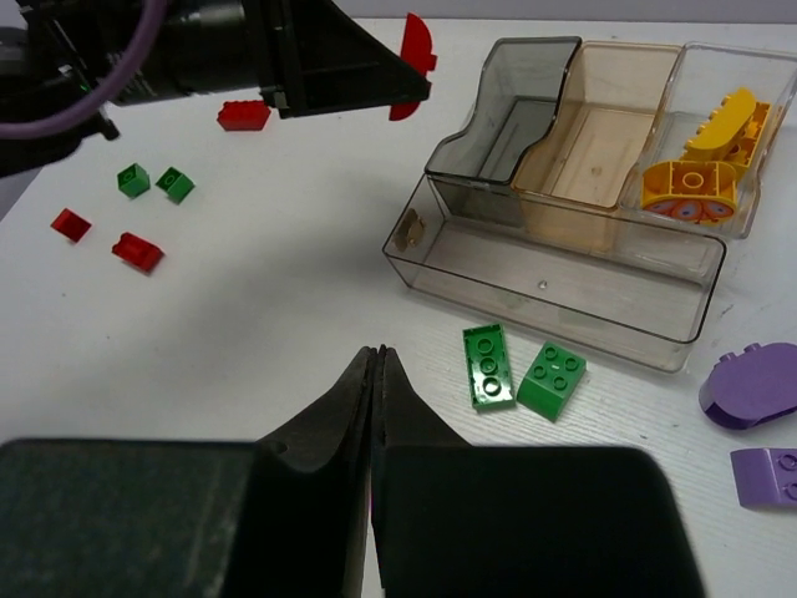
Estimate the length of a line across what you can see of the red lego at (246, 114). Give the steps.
Actual size ≈ 6.7 cm
Edges: (218, 116), (269, 114)
Size in pixels = √((269 - 218)² + (116 - 114)²) = 51 px
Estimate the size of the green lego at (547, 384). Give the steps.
Actual size ≈ 4.9 cm
Edges: (533, 410), (568, 351)
Size in pixels = √((568 - 533)² + (410 - 351)²) = 69 px
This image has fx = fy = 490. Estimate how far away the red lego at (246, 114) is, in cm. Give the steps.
Depth = focal length × actual size / size in pixels = 490 × 6.7 / 51 = 64.4 cm
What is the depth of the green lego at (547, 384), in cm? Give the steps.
Depth = focal length × actual size / size in pixels = 490 × 4.9 / 69 = 34.8 cm
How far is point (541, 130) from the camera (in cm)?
46.4
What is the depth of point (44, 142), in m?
0.287
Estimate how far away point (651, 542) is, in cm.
3.0
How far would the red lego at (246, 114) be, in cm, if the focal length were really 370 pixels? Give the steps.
Depth = focal length × actual size / size in pixels = 370 × 6.7 / 51 = 48.6 cm
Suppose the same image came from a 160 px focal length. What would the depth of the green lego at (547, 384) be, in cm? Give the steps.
Depth = focal length × actual size / size in pixels = 160 × 4.9 / 69 = 11.4 cm
